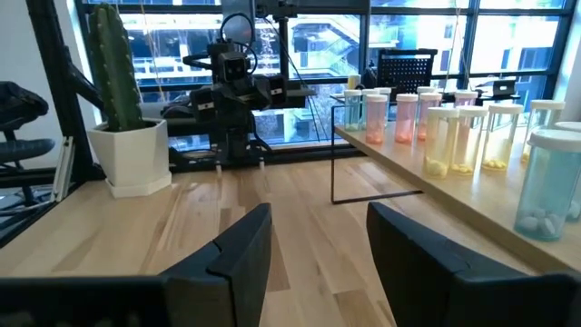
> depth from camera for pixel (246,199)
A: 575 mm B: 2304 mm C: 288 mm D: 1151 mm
A
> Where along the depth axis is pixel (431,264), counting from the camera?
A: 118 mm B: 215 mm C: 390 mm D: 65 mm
D
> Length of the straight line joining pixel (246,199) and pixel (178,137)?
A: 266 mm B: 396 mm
A
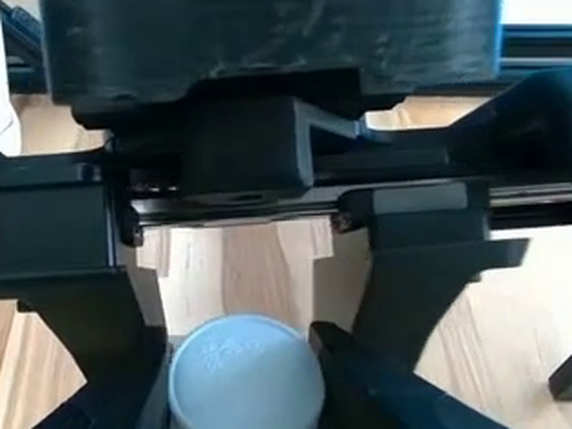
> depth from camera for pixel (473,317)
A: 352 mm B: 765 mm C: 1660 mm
A
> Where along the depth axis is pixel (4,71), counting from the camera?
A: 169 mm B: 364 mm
B
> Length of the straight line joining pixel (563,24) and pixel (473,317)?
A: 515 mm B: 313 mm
B
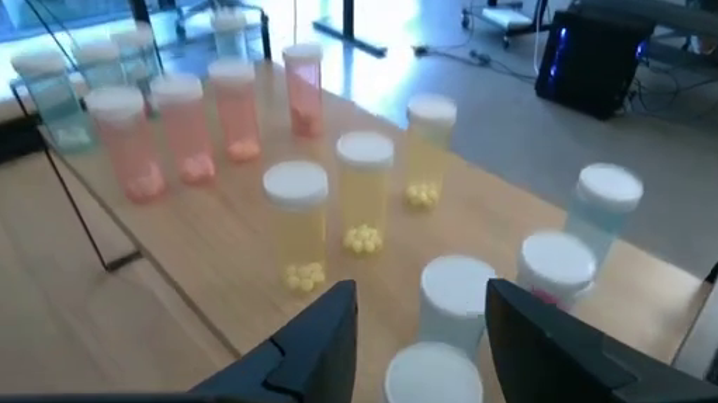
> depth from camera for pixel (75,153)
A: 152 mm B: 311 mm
B
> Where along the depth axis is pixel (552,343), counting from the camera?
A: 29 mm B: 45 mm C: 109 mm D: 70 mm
D
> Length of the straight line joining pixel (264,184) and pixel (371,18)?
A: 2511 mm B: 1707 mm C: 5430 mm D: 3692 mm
D
